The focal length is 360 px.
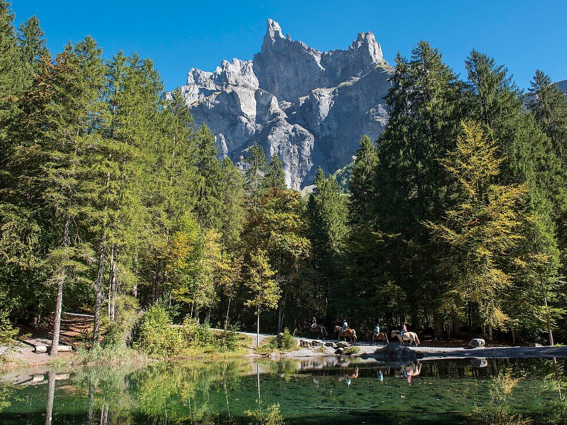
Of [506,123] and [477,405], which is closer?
[477,405]

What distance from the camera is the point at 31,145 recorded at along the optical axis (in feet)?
59.4

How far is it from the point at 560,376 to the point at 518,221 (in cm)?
1469

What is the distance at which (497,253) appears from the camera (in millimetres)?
23008

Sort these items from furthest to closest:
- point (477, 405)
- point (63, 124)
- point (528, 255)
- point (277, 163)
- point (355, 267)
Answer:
point (277, 163)
point (355, 267)
point (528, 255)
point (63, 124)
point (477, 405)

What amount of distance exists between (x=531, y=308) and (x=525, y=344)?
302cm

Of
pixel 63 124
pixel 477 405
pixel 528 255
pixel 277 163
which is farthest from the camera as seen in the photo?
pixel 277 163

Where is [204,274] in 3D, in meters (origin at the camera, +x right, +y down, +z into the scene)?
(-5.36, 4.20, 24.45)

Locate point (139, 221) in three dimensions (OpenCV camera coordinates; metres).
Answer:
(-7.79, 0.49, 19.34)

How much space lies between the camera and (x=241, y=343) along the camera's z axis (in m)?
22.4

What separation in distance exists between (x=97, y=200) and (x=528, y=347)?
23263 millimetres

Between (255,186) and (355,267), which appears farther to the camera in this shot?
(255,186)

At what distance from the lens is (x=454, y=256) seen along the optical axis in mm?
22247

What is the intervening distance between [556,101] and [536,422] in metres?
35.3

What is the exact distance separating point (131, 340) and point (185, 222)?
934 centimetres

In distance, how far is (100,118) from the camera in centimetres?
1941

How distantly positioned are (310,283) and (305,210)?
7.95 metres

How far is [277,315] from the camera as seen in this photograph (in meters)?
32.3

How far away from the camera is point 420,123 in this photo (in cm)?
2720

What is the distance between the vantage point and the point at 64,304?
2033 cm

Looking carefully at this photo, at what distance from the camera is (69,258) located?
18.0m

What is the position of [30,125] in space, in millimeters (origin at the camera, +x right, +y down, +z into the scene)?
(-13007, -4453, 18353)

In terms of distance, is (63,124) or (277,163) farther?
(277,163)
